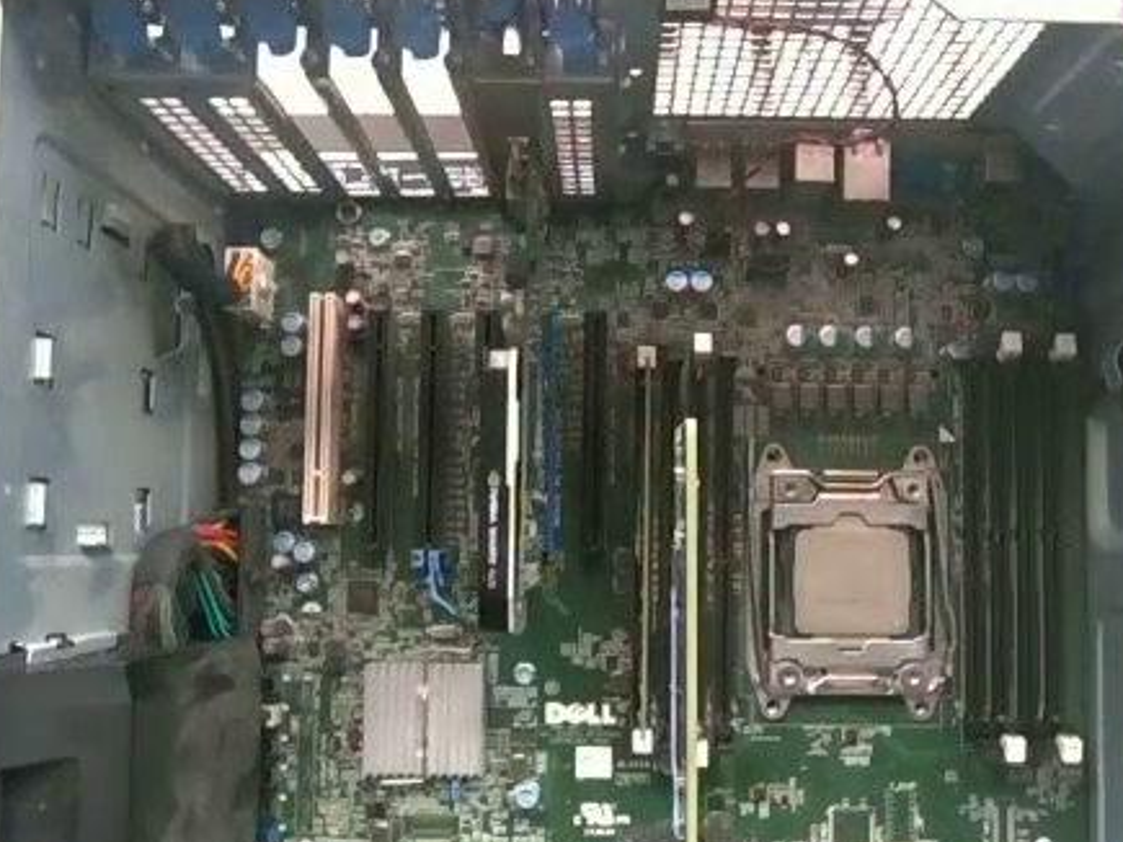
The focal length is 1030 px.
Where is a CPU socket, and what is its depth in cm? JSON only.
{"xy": [845, 585], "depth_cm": 37.9}
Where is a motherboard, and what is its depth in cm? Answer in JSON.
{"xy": [633, 564], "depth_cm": 38.6}
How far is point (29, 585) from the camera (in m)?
0.264
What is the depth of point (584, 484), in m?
0.382
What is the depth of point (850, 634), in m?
0.378
